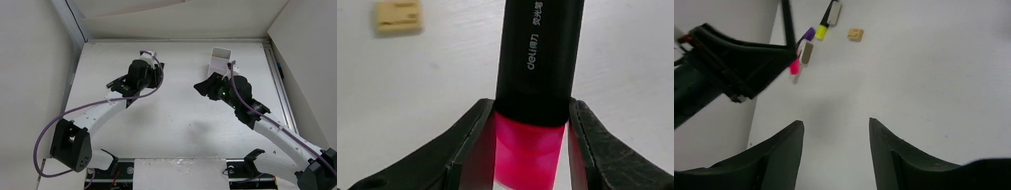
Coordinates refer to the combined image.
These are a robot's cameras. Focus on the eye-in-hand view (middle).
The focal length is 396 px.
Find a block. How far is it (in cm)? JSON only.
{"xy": [399, 16], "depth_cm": 28.7}
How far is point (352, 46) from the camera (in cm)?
28.8
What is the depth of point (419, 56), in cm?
29.9
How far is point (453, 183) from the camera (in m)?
0.075
